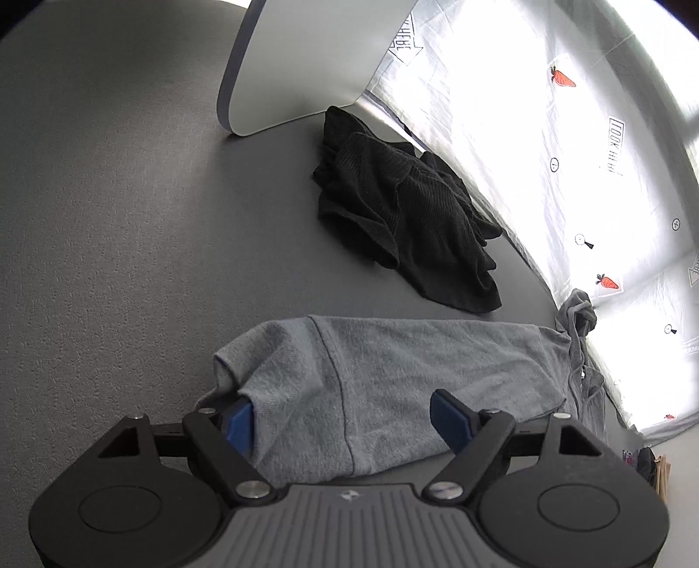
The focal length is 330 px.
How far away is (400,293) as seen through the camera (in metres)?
0.286

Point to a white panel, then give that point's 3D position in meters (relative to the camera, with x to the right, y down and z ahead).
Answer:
(297, 65), at (-0.047, -0.235, 0.233)

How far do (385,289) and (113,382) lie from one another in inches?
8.52

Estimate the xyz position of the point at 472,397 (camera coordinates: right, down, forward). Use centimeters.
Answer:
(11.2, 7.1, 27.0)

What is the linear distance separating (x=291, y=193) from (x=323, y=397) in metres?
0.172

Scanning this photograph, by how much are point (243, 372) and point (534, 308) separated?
1.823ft

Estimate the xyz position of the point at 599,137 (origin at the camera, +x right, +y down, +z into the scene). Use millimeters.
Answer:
(472, -337, 399)

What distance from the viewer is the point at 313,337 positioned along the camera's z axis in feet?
0.639

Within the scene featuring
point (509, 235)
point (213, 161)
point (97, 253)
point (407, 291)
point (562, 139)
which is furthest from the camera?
point (509, 235)

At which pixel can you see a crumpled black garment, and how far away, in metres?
(401, 219), 0.300 metres

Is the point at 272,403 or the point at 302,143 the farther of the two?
the point at 302,143

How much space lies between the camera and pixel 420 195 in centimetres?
30.5

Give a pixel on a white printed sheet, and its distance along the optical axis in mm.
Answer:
(568, 152), 452 mm

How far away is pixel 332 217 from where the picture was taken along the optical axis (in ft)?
0.893

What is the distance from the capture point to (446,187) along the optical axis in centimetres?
34.1

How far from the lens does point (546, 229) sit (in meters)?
0.573

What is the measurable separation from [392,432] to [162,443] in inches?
5.99

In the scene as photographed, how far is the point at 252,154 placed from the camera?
0.251 meters

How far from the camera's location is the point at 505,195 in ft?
1.880

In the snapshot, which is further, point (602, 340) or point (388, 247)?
point (602, 340)
